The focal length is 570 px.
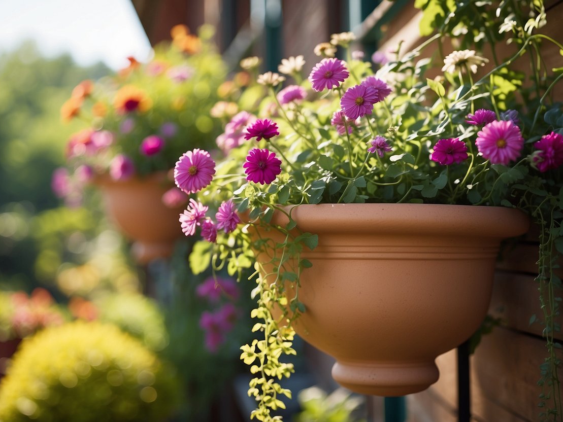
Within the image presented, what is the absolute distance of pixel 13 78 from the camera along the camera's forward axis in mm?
25665

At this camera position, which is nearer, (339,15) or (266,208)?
(266,208)

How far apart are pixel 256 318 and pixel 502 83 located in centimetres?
198

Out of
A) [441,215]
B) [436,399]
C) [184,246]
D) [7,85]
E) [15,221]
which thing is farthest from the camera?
[7,85]

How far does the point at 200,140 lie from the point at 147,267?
434 centimetres

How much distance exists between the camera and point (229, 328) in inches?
90.2

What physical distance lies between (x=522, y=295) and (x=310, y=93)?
61.3 inches

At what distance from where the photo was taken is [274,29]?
3562 mm

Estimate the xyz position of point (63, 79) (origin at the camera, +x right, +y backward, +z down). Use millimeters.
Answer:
(-10578, -27598, -6360)

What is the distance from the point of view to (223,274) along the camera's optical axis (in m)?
3.04

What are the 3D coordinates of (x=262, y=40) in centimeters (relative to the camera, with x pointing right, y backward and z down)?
(-12, -363, -108)

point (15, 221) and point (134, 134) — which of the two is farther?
point (15, 221)

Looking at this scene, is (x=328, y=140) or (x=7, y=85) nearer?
(x=328, y=140)

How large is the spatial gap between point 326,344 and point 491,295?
346 mm

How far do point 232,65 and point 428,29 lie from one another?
3.30m

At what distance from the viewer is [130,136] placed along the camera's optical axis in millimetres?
2154

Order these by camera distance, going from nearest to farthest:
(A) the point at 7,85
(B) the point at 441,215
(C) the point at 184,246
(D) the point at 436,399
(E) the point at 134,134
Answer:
1. (B) the point at 441,215
2. (D) the point at 436,399
3. (E) the point at 134,134
4. (C) the point at 184,246
5. (A) the point at 7,85

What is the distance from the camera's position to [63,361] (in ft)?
8.24

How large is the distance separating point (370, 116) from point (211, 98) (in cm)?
135

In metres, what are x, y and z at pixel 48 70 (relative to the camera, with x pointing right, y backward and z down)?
(-11.06, -27.03, -6.69)

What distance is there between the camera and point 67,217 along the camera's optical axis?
12.3 metres

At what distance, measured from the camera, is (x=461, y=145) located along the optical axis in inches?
31.5

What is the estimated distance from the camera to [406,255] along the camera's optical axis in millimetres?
857
